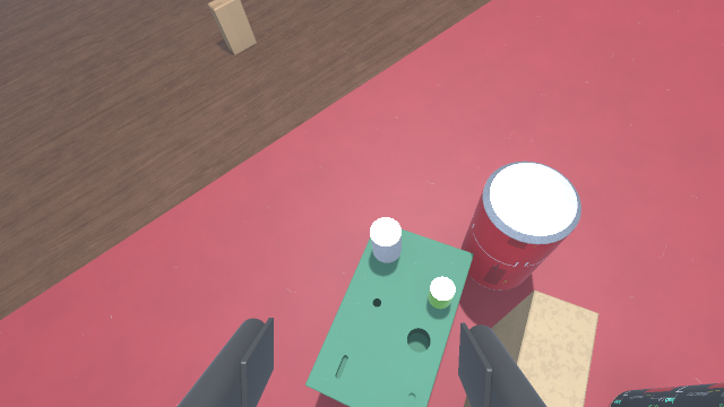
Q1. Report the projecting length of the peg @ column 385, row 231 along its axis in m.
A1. 0.036

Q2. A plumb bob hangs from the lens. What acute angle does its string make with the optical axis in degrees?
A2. 28

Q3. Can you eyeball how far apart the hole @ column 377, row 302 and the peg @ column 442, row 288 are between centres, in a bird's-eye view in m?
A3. 0.048

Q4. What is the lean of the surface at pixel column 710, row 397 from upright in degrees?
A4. 0

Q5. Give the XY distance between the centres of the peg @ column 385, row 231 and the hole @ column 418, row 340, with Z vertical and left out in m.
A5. 0.075

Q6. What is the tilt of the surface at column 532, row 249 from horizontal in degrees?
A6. 90

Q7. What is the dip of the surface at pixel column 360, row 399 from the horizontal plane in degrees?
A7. 0

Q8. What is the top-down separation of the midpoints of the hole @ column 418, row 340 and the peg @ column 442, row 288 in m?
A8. 0.036

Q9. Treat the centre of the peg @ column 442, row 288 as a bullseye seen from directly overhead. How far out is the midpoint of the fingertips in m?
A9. 0.072

